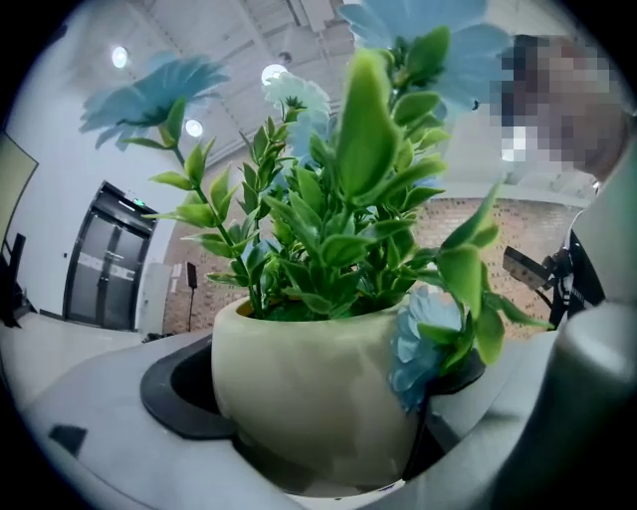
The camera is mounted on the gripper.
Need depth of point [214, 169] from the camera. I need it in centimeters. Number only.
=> 387.9
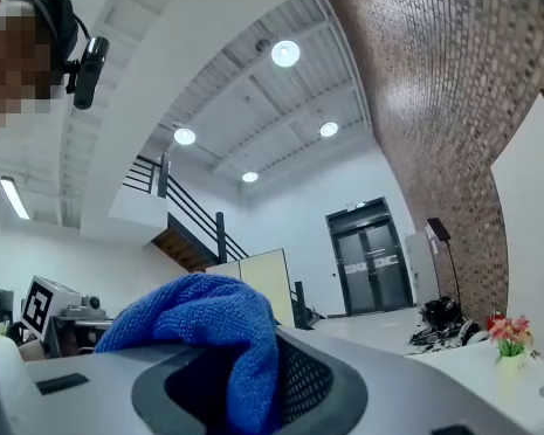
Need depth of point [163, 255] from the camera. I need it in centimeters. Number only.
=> 417.1
